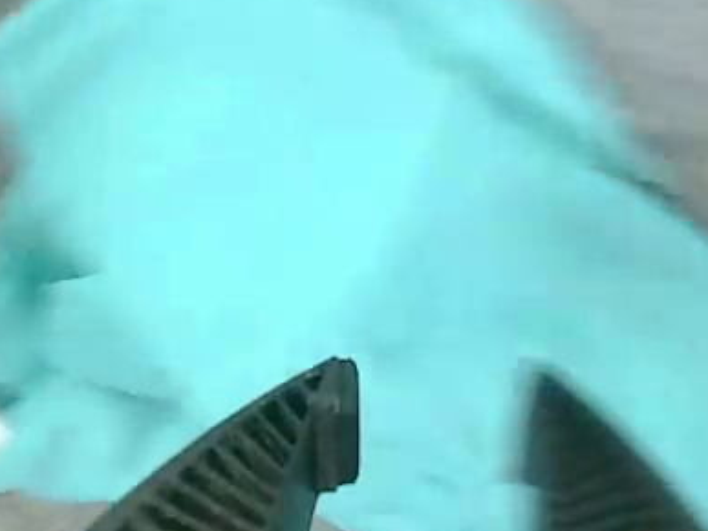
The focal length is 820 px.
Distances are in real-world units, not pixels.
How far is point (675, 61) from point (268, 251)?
4.48 inches

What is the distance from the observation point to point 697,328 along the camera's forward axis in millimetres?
214

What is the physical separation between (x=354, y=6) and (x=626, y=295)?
0.102m

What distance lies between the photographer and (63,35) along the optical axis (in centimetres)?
20.6

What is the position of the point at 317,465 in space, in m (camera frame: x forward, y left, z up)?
(0.120, 0.005, -0.029)

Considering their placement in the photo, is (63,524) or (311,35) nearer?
(311,35)

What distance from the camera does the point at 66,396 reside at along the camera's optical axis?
0.226 meters

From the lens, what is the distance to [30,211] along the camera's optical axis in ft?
0.708

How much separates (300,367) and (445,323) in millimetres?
40

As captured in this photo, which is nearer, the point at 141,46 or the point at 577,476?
the point at 577,476

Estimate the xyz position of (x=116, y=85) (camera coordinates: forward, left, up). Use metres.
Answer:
(0.208, 0.058, 0.044)

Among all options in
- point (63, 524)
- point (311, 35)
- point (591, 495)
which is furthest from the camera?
point (63, 524)

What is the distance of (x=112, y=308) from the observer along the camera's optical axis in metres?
0.220

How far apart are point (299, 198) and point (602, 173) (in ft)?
0.256

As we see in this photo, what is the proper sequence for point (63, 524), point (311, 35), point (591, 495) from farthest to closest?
point (63, 524) → point (311, 35) → point (591, 495)

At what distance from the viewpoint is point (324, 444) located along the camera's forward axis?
121 mm

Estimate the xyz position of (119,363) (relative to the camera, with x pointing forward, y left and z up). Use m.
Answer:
(0.223, 0.061, -0.026)

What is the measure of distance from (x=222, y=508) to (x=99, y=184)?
0.134 m

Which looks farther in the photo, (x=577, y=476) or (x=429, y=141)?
(x=429, y=141)

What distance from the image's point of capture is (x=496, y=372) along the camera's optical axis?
0.219 meters

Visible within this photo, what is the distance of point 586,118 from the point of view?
20.4 cm

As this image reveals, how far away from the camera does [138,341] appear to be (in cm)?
22.1
